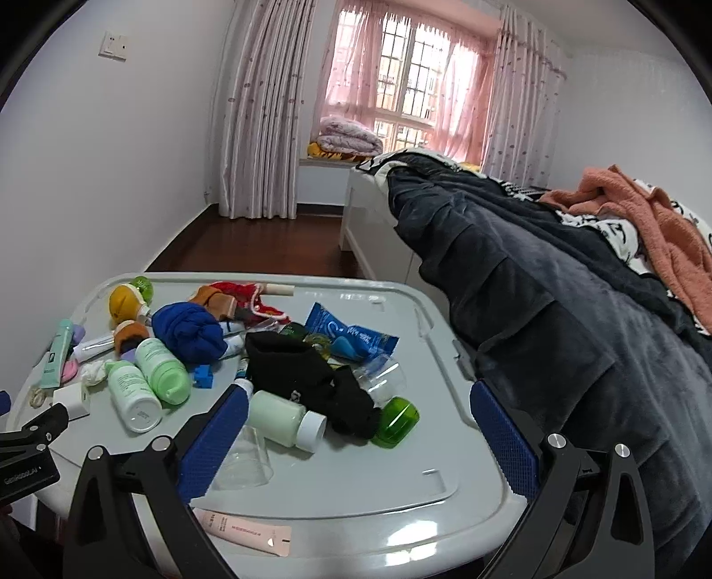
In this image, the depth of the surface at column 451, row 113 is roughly 2.167 m.
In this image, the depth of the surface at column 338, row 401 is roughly 0.244 m.
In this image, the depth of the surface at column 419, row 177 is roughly 0.780 m.
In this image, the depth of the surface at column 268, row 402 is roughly 0.224 m.
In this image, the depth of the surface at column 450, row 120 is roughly 2.224 m.
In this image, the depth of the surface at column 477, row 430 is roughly 0.267 m.
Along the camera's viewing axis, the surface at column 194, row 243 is 1.386 m out.
